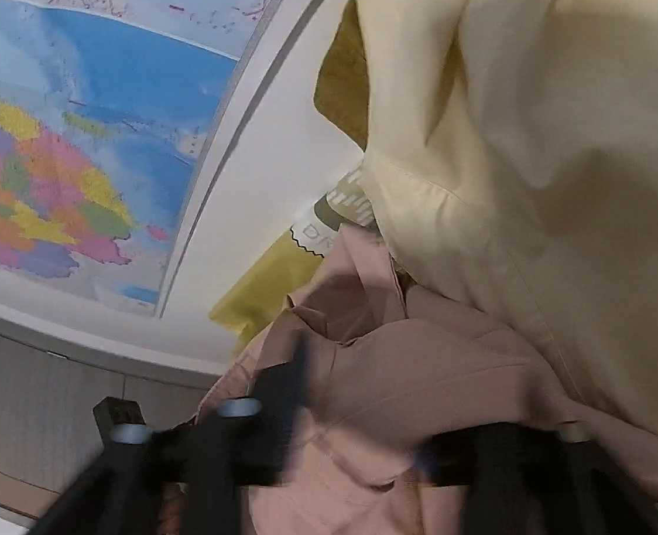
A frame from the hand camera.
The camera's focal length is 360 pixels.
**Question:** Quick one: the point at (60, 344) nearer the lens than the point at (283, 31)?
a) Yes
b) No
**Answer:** b

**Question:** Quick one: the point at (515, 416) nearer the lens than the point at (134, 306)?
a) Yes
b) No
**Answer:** a

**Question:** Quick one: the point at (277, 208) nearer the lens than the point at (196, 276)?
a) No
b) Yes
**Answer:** b

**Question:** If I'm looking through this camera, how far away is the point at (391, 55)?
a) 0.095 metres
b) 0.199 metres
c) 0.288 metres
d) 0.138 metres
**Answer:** a

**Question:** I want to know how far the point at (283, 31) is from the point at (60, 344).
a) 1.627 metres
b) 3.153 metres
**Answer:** a

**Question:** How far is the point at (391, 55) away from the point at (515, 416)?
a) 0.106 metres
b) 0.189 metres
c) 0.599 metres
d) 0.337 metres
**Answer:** a

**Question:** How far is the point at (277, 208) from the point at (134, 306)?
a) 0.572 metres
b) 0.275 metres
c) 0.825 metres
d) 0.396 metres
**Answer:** a

